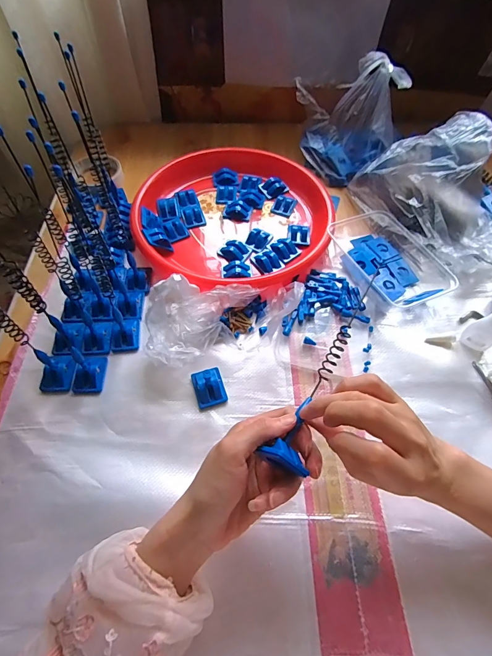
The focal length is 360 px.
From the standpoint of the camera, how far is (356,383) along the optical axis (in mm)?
267

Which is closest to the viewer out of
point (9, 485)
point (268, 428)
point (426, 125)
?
point (268, 428)

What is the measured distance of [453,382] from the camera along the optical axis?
431 millimetres

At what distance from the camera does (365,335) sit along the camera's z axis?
0.458 metres

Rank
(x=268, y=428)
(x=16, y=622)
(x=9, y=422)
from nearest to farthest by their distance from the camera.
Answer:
1. (x=268, y=428)
2. (x=16, y=622)
3. (x=9, y=422)

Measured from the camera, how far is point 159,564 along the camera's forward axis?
0.259m

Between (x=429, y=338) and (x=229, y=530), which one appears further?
(x=429, y=338)

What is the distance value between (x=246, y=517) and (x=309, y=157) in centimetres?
58.9

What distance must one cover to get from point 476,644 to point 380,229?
49.1 cm

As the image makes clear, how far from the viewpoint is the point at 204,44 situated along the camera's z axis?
646 mm

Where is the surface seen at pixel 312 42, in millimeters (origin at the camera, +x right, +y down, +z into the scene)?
(119, -514, 640)

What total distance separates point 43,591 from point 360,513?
0.296m

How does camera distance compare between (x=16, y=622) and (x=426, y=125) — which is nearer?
(x=16, y=622)

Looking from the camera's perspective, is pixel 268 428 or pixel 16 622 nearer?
pixel 268 428

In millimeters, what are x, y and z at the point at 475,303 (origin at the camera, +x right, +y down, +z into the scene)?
(328, -35, 511)

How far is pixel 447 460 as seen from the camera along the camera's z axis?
0.980 feet

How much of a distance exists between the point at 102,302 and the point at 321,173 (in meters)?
0.433

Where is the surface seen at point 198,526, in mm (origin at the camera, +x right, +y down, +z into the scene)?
(-35, 148, 266)

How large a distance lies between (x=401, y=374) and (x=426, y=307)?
0.122 metres

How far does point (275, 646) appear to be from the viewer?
0.295 m

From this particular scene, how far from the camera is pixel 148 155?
2.206 ft

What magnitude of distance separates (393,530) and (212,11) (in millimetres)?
804

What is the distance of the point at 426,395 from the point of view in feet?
1.373
